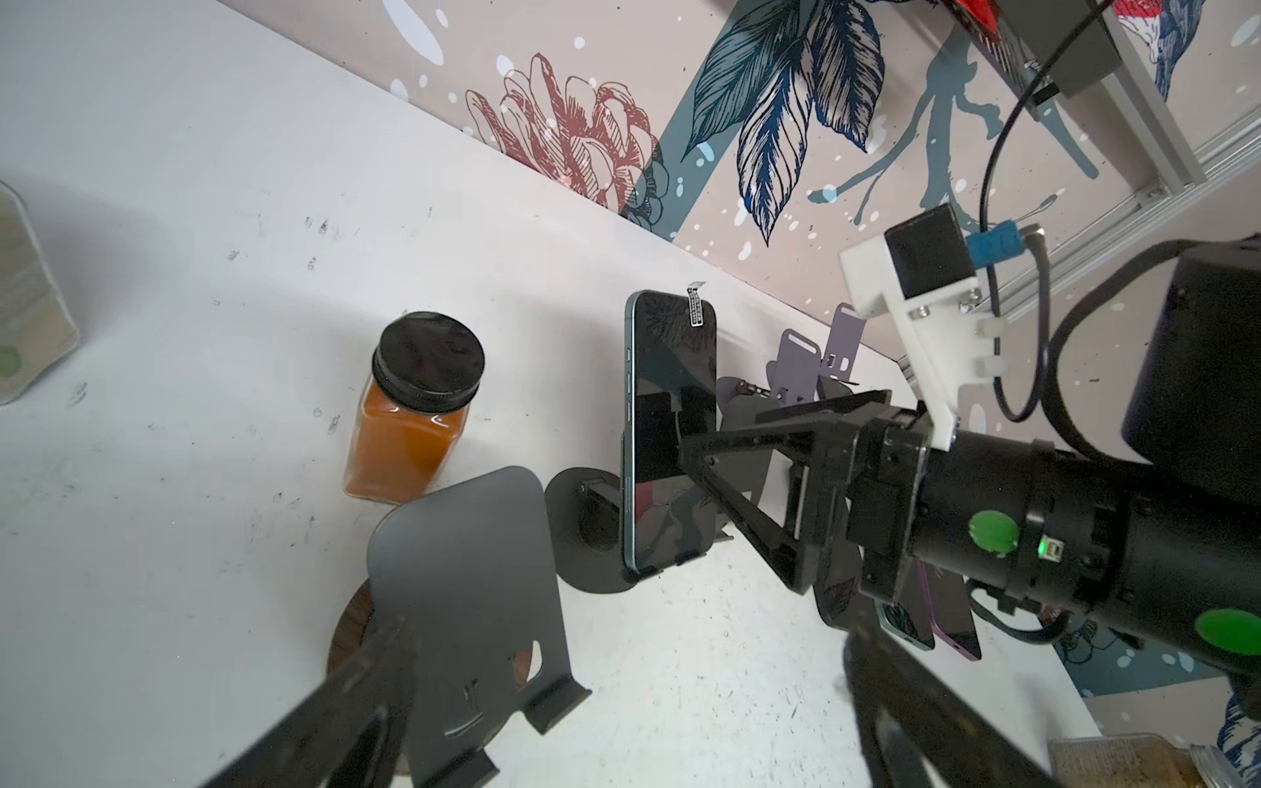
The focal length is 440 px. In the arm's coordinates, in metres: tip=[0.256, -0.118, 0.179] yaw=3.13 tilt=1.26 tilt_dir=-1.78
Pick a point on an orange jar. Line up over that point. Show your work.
Orange jar: at (409, 437)
Spot straight below the gripper: (466, 717)
Offset right in the picture ≈ -0.051 m
Offset up in the picture ≈ 0.090 m
Picture right, in the arm's axes = (cos(yaw), sin(yaw)) = (cos(3.13), sin(3.13)) = (-1.000, 0.012)
Picture up, in the arm's axes = (-sin(yaw), cos(yaw)) = (-0.012, -1.000)
Move = offset right × picture right + offset up × picture up = -0.051 × (-1.000, 0.012) + 0.090 × (-0.012, -1.000) = (0.050, -0.091) m
Goal = tip + move = (0.256, -0.118) + (0.050, -0.091) = (0.306, -0.209) m
Length of the move = √(0.050² + (-0.091)²) = 0.104 m
Already lined up (within 0.02 m)? 0.104 ≥ 0.02, so no
